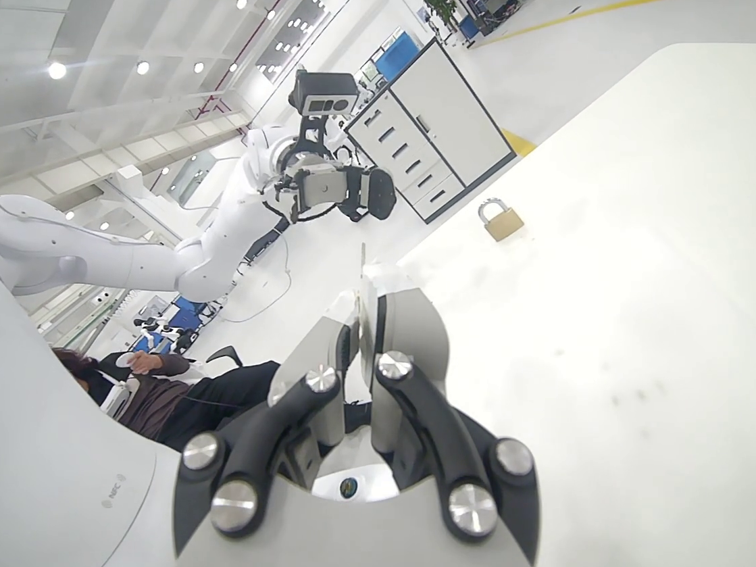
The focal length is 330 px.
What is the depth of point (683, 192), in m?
0.296
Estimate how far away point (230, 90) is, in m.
5.979
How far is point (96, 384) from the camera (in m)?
1.243
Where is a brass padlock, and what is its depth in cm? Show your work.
Location: (509, 222)
Opposite edges: (485, 227), (511, 208)
Size in pixels = √((511 - 485)² + (227 - 208)²) = 32 px
Physical size ≈ 4.3 cm
Distance = focal length × physical size / size in pixels = 330 × 4.3 / 32 = 44.3 cm
